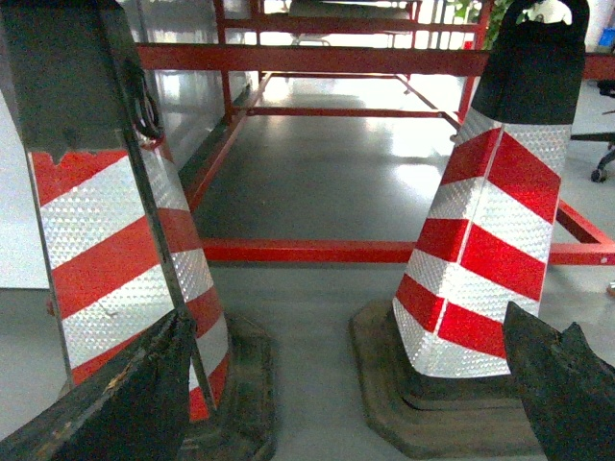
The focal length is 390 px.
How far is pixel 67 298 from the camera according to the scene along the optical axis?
17.34 inches

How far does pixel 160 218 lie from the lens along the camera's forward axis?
1.410 ft

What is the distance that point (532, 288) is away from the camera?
22.77 inches

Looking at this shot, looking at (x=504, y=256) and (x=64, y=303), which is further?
(x=504, y=256)

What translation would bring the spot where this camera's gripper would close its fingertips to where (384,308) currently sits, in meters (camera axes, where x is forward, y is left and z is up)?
(0.773, -0.145, -0.134)

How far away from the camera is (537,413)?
88 mm

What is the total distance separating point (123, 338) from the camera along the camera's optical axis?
46.3 cm

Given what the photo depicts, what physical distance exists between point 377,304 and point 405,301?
18.1cm

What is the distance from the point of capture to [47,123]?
0.368m

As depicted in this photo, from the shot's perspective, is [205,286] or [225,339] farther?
[225,339]

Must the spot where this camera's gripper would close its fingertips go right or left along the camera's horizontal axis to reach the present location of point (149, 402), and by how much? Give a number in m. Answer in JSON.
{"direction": "left", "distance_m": 0.041}

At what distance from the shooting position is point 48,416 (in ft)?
0.239

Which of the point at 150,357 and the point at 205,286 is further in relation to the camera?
the point at 205,286

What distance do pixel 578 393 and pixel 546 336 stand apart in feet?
0.045

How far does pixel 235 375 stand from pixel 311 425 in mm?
157

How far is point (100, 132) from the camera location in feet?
1.231

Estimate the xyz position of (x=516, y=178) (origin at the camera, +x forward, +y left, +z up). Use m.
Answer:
(0.503, -0.260, 0.080)

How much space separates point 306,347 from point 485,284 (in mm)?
396

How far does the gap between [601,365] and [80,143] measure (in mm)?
432

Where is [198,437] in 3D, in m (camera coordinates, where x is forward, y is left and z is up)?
(0.555, 0.170, -0.286)

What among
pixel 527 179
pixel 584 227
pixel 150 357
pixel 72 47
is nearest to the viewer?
pixel 150 357

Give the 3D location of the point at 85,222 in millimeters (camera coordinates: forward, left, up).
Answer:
(408, 245, 18)

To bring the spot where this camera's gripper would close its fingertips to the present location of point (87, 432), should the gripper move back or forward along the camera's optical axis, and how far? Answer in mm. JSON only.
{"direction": "back", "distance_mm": 36}

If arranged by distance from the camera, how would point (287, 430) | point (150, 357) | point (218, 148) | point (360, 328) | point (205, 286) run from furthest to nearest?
point (218, 148) → point (360, 328) → point (287, 430) → point (205, 286) → point (150, 357)

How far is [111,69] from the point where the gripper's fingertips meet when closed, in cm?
37.4

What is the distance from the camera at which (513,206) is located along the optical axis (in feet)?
1.704

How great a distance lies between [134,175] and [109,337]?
0.204m
